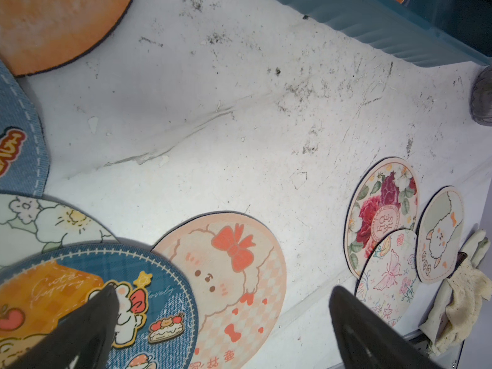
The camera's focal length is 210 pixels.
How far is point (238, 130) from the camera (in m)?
0.200
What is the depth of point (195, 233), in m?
0.197
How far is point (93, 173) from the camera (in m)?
0.158
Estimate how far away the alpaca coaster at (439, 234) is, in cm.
38.0
